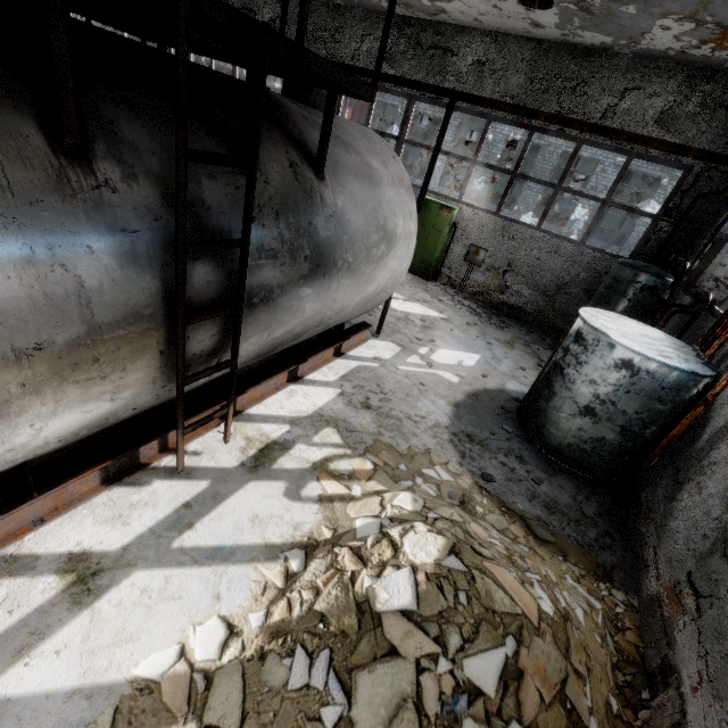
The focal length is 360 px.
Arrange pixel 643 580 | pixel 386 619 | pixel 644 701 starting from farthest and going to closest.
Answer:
1. pixel 643 580
2. pixel 644 701
3. pixel 386 619

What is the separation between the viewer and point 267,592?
128 inches

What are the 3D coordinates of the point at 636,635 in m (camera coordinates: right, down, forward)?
(2.86, 2.85, 3.82)

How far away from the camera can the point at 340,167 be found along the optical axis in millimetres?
4566

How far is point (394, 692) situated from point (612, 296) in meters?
10.0

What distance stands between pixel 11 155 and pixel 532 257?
12037 mm

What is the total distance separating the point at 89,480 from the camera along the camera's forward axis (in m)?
3.52

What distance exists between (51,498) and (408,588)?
323cm

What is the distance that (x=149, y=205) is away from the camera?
2566mm

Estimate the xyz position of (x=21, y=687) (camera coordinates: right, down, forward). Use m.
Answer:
(-2.26, 2.13, 2.40)

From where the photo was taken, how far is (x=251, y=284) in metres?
3.51

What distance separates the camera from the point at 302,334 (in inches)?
202

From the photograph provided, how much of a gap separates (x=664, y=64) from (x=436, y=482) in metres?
11.3

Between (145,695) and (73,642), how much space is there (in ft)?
2.22

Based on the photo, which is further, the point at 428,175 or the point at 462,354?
the point at 462,354

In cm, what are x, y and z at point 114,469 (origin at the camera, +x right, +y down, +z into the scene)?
(-254, 107, 371)

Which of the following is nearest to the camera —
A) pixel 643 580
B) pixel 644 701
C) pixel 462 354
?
pixel 644 701

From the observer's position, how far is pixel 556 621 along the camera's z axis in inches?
118

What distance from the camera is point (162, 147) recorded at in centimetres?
268

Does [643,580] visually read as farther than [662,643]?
Yes

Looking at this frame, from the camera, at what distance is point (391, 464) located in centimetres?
494

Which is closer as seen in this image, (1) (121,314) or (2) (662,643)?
(1) (121,314)

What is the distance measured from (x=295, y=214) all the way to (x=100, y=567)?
3.69 m
